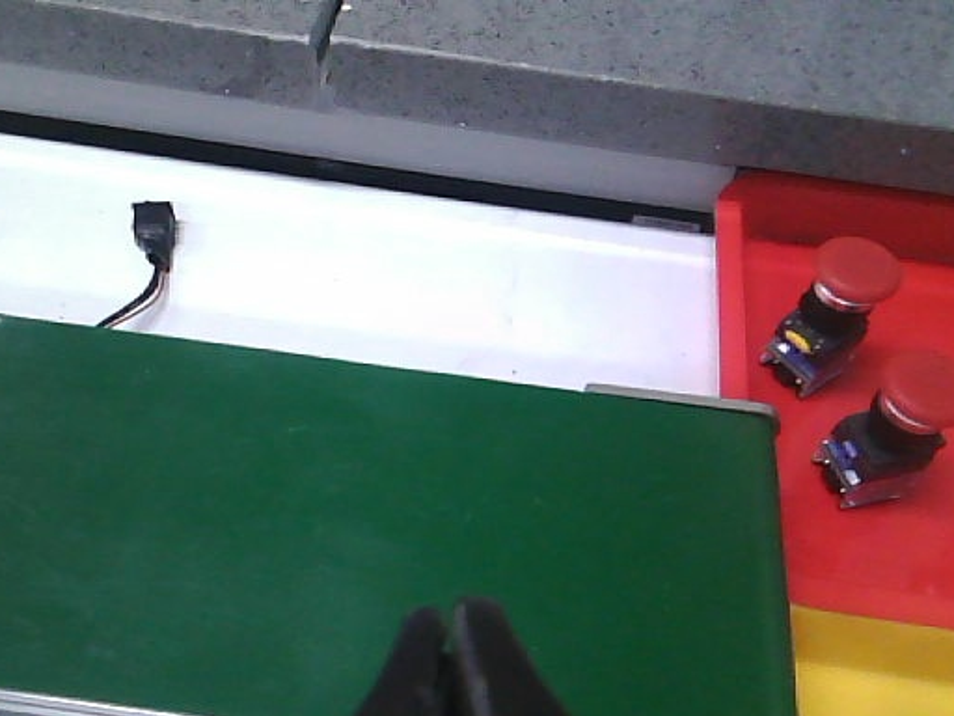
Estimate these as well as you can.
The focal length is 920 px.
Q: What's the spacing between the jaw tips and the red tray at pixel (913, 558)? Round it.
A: Approximately 0.36m
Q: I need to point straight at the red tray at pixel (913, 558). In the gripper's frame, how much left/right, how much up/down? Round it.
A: Right by 0.20m, then down by 0.13m
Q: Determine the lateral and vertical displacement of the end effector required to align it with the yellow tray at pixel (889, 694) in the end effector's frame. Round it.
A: Right by 0.17m, then down by 0.16m
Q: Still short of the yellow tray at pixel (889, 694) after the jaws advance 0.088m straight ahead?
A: Yes
